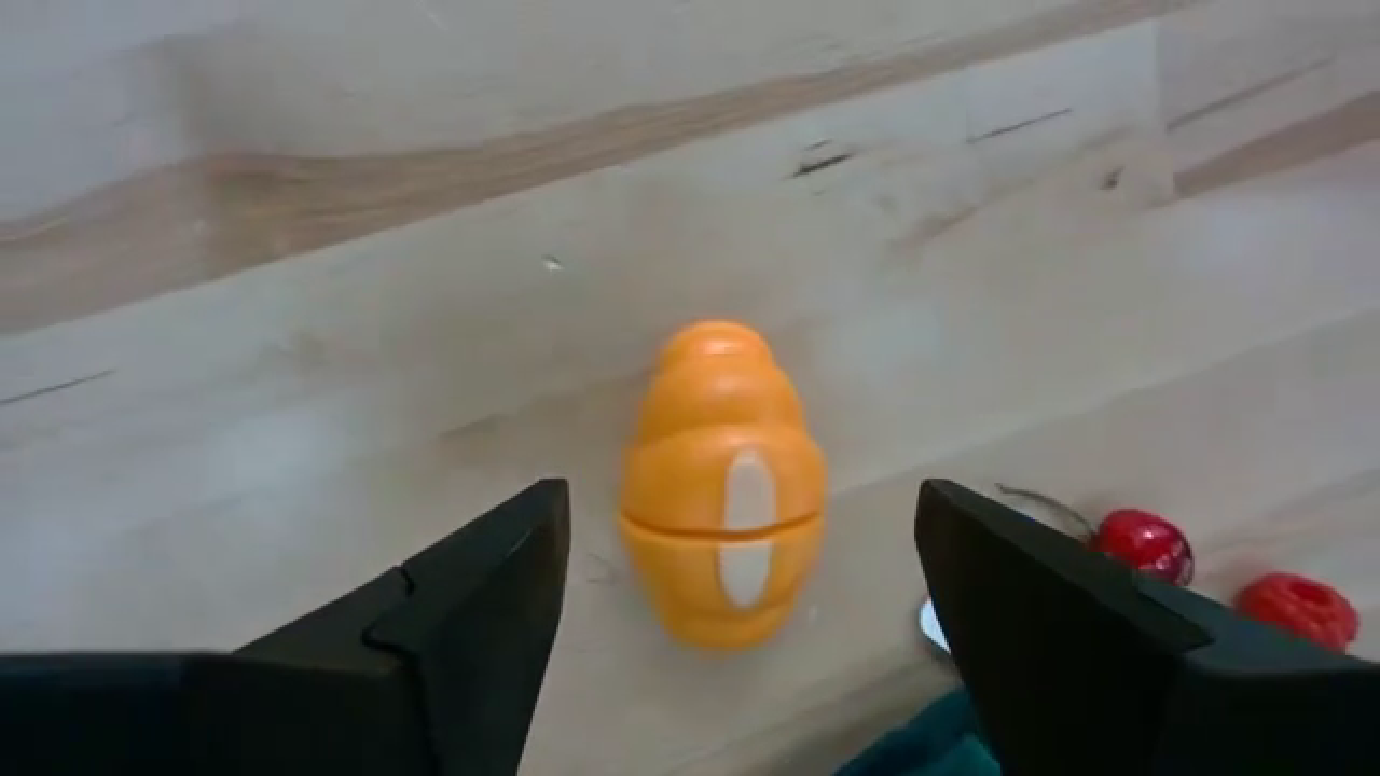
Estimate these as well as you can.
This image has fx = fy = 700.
So how far away from us is the dark green cloth in this picture? (in millimetres) Digits only.
=> 166
The orange toy fruit — real length? (in millimetres) Digits only.
=> 66
To pick up the orange toy fruit, how wide is it across? (in millimetres) Digits only.
=> 40
